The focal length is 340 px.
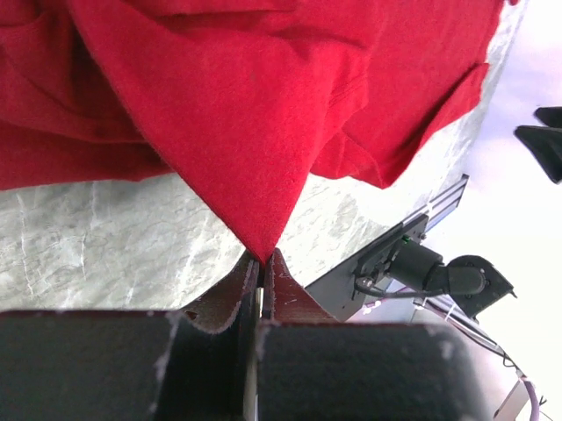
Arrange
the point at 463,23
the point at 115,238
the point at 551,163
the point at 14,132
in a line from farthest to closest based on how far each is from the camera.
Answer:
the point at 551,163, the point at 463,23, the point at 115,238, the point at 14,132

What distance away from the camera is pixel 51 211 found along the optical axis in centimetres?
15.0

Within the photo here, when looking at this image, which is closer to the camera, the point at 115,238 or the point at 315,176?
the point at 115,238

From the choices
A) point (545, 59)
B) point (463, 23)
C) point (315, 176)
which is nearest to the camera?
point (315, 176)

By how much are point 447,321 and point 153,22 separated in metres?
0.839

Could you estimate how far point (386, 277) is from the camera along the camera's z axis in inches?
20.22

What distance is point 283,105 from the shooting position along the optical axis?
0.164m

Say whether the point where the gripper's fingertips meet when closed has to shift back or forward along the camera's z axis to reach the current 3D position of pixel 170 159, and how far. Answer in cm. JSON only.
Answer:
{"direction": "back", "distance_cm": 2.2}

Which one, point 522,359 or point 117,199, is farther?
point 522,359

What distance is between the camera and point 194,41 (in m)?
0.140

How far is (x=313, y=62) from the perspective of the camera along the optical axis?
18.2 centimetres

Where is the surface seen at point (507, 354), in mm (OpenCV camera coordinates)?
(264, 164, 393)

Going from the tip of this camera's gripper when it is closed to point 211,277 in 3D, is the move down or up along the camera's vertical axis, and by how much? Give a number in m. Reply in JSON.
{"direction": "down", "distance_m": 0.029}

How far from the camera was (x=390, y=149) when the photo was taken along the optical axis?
0.361 meters

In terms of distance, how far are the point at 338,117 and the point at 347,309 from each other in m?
0.325

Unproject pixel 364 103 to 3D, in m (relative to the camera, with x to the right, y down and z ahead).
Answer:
(0.061, -0.079, 0.247)

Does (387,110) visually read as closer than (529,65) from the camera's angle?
Yes

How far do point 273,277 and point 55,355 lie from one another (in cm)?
7.6

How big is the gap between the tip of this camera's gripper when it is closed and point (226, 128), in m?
0.056

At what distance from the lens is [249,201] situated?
0.461 ft

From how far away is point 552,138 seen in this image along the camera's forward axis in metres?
0.388

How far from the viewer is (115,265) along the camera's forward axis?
18.5cm

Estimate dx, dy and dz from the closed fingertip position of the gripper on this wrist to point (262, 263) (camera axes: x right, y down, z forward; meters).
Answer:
(0.000, 0.000, -0.028)

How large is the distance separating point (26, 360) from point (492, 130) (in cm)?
73.0

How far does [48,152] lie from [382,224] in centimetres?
39.0

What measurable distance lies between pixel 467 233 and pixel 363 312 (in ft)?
1.109

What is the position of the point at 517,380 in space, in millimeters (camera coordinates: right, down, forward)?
(486, 342, 694)
